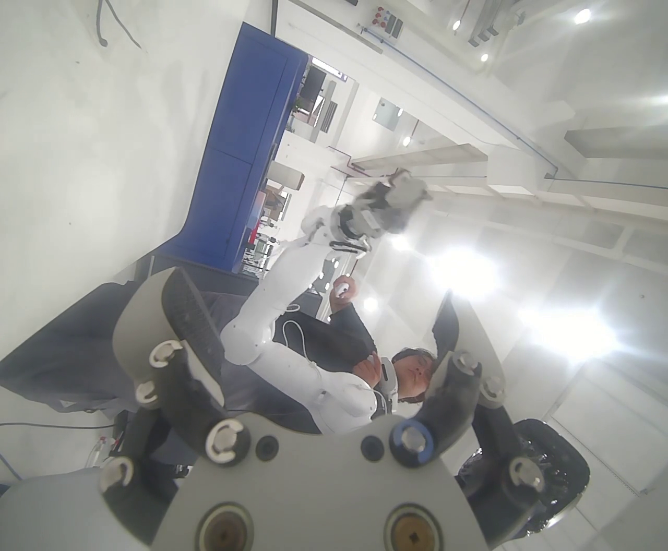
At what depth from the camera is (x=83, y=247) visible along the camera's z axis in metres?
0.249

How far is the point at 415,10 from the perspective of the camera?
3.442m

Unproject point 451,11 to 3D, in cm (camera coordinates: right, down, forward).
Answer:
(210.3, -436.2, 373.6)

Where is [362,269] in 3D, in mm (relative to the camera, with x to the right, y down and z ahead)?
(1400, -220, 9097)

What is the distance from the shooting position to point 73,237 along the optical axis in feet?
0.750

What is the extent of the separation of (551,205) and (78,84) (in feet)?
22.046

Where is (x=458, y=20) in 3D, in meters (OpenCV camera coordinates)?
(2.211, -4.208, 3.749)

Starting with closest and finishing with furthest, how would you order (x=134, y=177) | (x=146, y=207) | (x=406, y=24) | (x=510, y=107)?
(x=134, y=177)
(x=146, y=207)
(x=406, y=24)
(x=510, y=107)

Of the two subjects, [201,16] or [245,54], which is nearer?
[201,16]

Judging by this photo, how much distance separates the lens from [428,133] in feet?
22.596

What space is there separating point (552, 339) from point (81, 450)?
6768mm

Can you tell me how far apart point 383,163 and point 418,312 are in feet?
16.569

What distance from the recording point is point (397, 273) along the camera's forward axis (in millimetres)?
7685

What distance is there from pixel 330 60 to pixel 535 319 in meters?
6.272

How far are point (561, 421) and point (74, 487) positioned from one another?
662.0 centimetres

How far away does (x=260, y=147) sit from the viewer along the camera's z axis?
67.1 cm

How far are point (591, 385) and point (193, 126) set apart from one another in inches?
253.97

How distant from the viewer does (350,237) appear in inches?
17.89

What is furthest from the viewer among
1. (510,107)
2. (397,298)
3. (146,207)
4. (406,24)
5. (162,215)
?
(397,298)

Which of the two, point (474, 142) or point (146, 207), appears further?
point (474, 142)

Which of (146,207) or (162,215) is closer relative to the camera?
(146,207)

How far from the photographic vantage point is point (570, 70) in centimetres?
335.9

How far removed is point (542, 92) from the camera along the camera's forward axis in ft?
12.619
